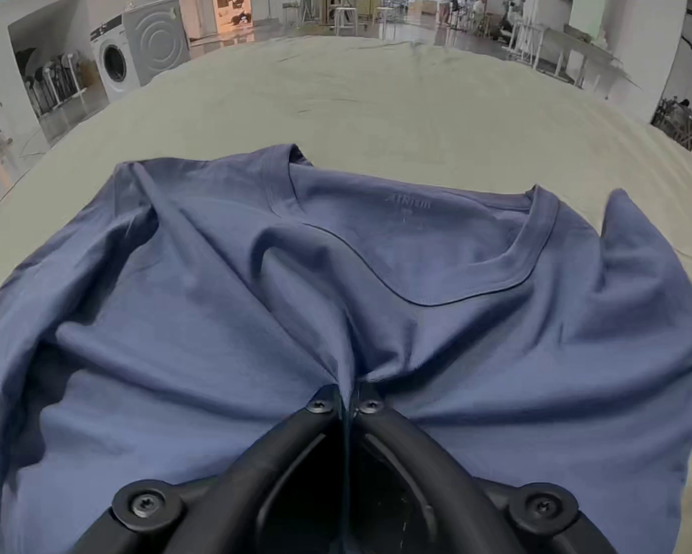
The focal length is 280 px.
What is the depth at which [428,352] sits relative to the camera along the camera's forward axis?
0.377ft

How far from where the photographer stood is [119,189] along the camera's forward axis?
181 millimetres

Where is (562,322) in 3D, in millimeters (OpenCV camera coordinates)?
(114, 26, 121)

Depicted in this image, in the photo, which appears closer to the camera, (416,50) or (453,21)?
(416,50)

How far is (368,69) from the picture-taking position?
360 millimetres

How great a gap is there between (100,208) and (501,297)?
0.296 m

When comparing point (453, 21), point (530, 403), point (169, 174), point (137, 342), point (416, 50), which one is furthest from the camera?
point (453, 21)

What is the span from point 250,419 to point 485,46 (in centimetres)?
588.8

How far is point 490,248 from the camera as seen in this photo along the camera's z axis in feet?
0.489

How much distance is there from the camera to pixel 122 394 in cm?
10.6

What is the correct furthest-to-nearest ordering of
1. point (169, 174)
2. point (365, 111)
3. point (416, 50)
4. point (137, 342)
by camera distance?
point (416, 50), point (365, 111), point (169, 174), point (137, 342)

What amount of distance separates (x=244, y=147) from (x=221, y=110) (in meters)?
0.116

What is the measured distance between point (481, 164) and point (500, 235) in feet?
0.272

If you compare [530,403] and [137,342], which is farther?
[137,342]

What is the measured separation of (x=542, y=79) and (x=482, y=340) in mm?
752

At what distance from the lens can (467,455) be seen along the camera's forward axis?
96 mm

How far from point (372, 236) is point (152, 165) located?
0.629 ft

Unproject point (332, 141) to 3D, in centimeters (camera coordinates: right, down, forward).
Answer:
(-1.1, -11.2, 21.8)

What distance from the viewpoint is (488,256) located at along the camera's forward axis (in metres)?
0.146

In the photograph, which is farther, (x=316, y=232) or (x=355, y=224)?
(x=355, y=224)

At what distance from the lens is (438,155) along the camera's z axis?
205mm

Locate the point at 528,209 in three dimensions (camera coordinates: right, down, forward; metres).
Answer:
(0.120, -0.043, 0.159)

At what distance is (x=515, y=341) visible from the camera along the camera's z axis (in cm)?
11.9
